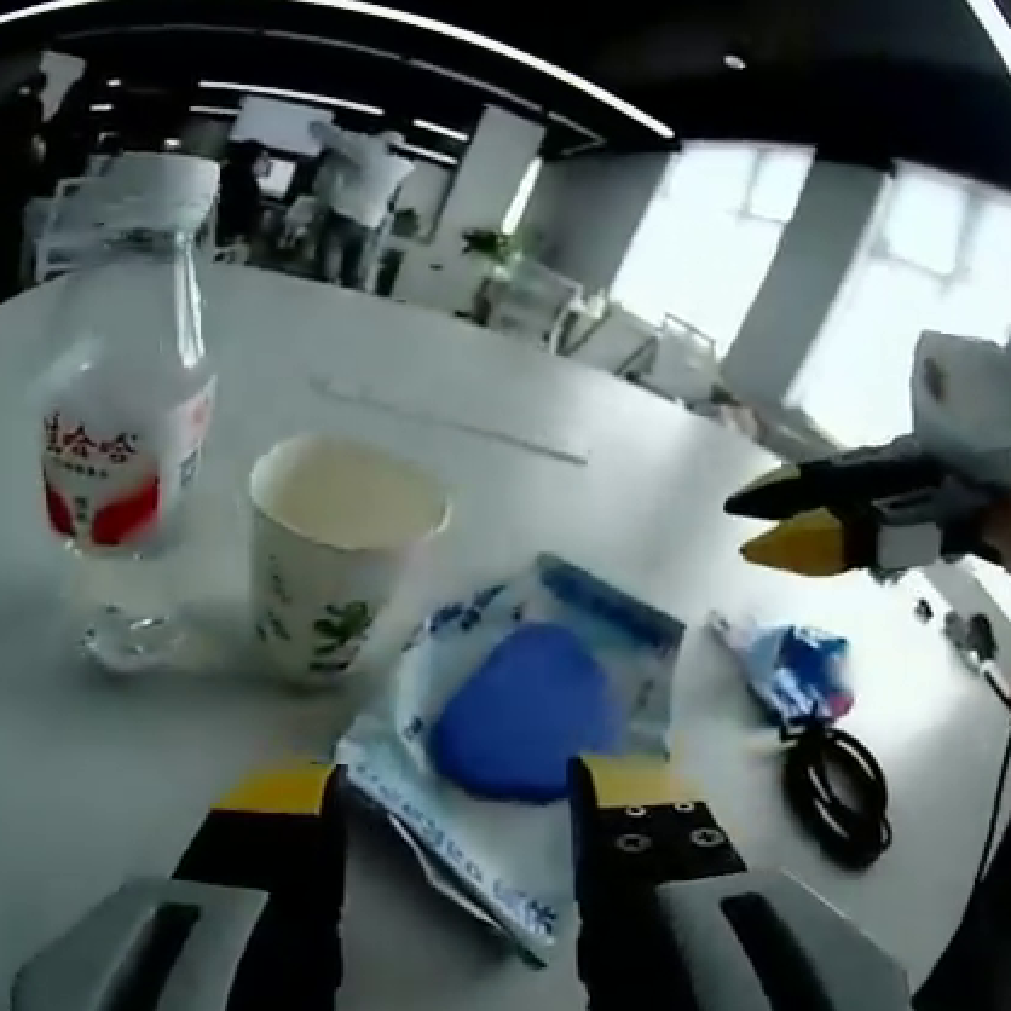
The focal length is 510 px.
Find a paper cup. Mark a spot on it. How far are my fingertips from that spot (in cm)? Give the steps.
Where the fingertips would meet: pixel (430, 742), depth ≈ 12.4 cm
Paper cup: pixel (349, 513), depth ≈ 20.5 cm
Ahead = object depth - fingertip depth = 20.5 - 12.4 = 8.1 cm
Right of the fingertips ≈ -3.4 cm
Down from the fingertips ≈ -6.3 cm
Distance = √(ahead² + right² + down²) = √(8.1² + (-3.4)² + (-6.3)²) = 10.8 cm
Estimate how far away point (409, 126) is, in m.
4.02
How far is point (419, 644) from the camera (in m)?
0.23
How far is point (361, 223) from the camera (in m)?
2.20
